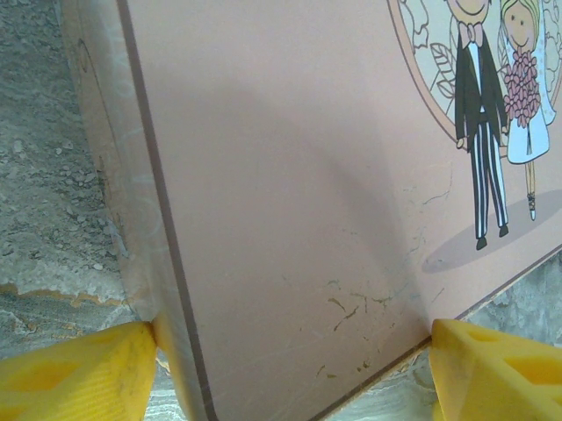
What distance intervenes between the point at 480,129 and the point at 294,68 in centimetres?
6.9

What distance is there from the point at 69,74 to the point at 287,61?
90 mm

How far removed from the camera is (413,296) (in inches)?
3.48

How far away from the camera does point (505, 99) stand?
11.5 cm

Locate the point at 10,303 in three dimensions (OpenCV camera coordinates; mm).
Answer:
(-89, 30, 110)

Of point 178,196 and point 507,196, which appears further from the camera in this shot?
point 507,196

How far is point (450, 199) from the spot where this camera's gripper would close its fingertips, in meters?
0.060

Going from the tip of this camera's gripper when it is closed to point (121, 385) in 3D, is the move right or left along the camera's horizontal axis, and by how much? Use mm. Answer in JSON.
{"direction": "left", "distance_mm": 38}

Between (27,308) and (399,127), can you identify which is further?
(27,308)

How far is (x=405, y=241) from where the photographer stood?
0.284ft

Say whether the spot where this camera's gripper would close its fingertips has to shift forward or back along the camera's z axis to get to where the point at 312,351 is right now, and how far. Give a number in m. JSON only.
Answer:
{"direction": "back", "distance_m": 0.021}

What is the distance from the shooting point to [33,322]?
11.4cm

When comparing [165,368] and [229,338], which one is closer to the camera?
[229,338]

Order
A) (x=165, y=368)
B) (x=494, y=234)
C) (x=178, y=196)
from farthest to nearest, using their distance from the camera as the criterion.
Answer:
(x=165, y=368) → (x=494, y=234) → (x=178, y=196)

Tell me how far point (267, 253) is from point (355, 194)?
2.5cm

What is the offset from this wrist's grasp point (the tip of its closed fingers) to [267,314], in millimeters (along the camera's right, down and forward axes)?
(-5, -15, -27)

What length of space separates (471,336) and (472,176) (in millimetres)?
49

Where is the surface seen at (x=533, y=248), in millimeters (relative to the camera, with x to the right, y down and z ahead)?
(94, 14, 129)

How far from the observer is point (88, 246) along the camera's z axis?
122 mm

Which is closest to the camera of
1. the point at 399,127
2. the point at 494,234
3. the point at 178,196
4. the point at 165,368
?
the point at 178,196

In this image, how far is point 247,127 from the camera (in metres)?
0.064

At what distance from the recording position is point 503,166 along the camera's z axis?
11.4 cm

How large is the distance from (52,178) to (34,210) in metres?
0.012

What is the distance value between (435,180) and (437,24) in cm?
4.4

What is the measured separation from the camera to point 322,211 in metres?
0.072

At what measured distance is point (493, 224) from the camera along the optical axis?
4.38 inches

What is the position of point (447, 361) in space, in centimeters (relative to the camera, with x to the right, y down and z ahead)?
(3.9, 3.6, 8.2)
